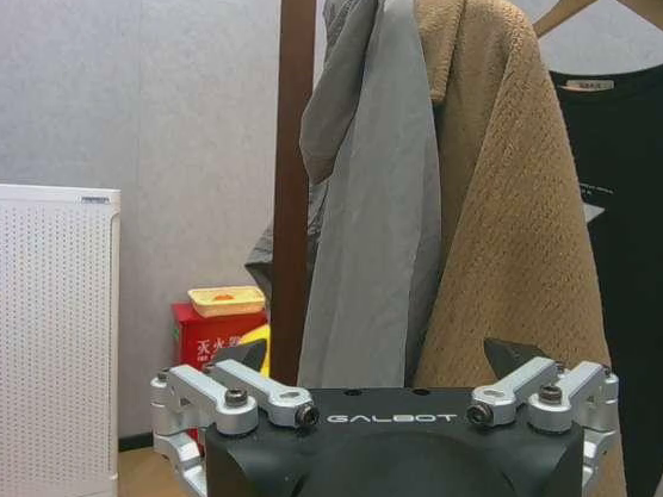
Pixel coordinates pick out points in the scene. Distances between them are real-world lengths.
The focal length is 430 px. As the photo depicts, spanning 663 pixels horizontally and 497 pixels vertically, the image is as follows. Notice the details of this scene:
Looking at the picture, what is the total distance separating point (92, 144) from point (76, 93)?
17.3cm

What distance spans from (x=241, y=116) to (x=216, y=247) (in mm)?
527

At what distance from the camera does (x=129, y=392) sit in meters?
1.587

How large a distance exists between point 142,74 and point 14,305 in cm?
85.9

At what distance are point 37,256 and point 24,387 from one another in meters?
0.371

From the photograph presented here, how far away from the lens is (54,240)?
1.198 meters

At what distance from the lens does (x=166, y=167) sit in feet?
5.239

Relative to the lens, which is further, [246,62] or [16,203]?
[246,62]

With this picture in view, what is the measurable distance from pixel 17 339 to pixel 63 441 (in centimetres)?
34.2

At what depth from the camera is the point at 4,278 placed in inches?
45.47

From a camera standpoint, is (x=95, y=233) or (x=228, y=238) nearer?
(x=95, y=233)

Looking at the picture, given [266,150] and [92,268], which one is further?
[266,150]

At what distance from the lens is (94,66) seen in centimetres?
143.8

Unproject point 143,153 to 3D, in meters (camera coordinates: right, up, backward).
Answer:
(-0.676, 0.344, -1.549)

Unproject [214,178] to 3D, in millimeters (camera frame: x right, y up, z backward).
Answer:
(-459, 276, -1688)

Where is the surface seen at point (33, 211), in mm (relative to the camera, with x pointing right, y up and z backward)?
(-787, 98, -1144)

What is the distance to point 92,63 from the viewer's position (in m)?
1.434

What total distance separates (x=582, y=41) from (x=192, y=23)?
1.438 metres

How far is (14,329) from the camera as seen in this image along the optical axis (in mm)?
1190

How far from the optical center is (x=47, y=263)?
1203 mm

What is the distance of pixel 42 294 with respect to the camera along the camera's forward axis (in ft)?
3.968
